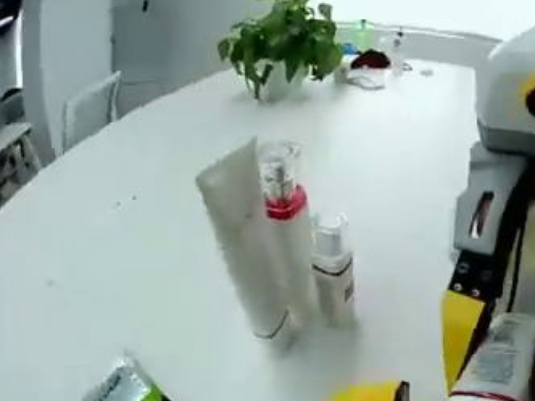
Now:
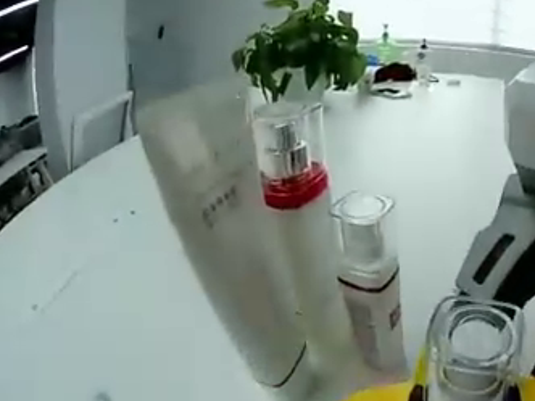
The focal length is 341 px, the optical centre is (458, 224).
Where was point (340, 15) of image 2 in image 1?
[321, 8]
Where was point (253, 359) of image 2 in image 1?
[256, 318]
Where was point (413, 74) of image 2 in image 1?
[387, 62]
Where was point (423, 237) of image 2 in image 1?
[378, 228]
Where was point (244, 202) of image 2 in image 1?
[254, 215]
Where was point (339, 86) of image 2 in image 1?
[316, 76]
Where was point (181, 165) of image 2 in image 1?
[221, 203]
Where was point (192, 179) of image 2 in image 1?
[227, 210]
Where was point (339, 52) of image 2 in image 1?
[317, 46]
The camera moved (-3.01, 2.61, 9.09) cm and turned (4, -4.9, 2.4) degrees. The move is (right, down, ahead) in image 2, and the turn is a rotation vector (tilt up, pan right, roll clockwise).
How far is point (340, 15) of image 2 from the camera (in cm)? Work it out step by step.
In image 1: (321, 8)
Lens distortion: too large to triangulate
Depth by eye ≈ 88.2 cm
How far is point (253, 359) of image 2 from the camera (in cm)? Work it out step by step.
In image 1: (256, 318)
Lens distortion: too large to triangulate
Depth by eye ≈ 14.5 cm
